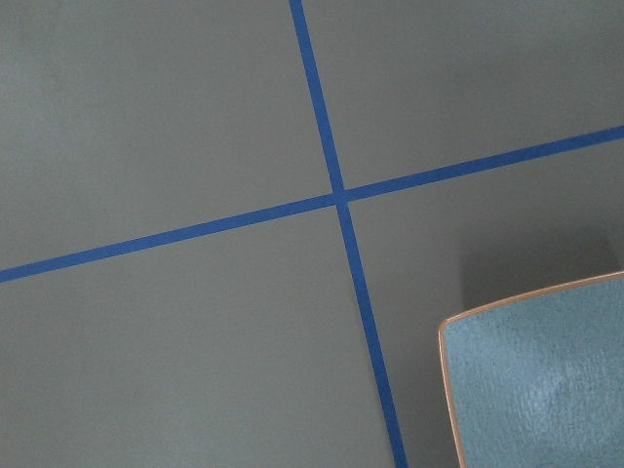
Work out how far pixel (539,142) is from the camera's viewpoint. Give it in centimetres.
Depth: 36.7 centimetres.
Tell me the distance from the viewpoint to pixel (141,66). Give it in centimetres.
Somewhere near 38.3 centimetres.
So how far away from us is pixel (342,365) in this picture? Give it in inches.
I'd estimate 14.9 inches.
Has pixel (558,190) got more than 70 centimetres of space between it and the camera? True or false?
False
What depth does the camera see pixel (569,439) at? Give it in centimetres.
The depth is 32.0 centimetres.
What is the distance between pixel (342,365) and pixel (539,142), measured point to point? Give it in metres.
0.243 metres or so.
